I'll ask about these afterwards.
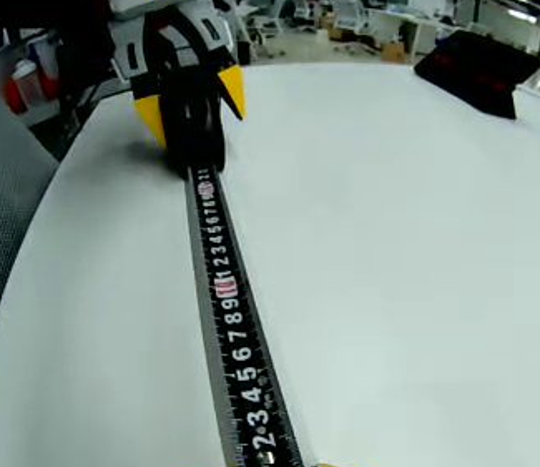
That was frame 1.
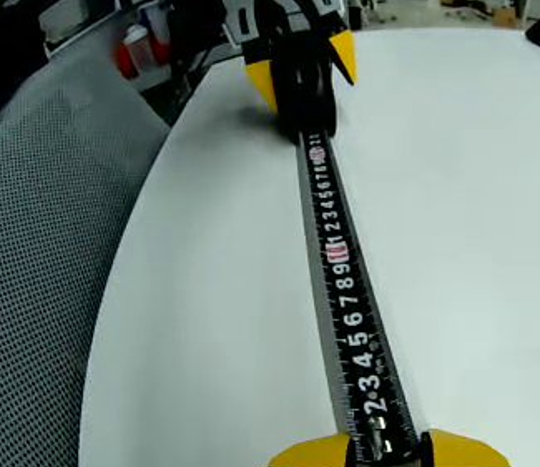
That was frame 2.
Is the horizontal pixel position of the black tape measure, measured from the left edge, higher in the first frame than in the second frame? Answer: no
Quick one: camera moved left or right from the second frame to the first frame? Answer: right
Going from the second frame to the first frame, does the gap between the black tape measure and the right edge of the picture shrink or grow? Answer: grow
